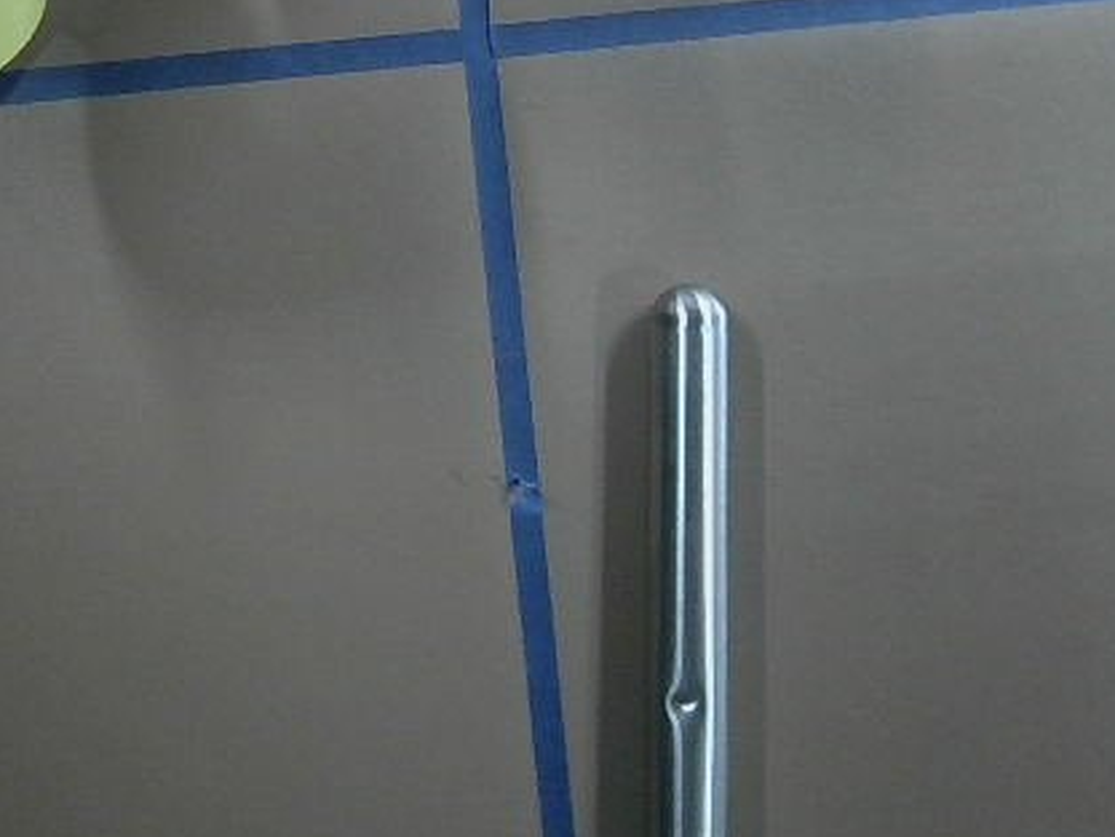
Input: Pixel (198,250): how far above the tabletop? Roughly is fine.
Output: 0 inches
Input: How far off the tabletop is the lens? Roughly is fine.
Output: 14 inches
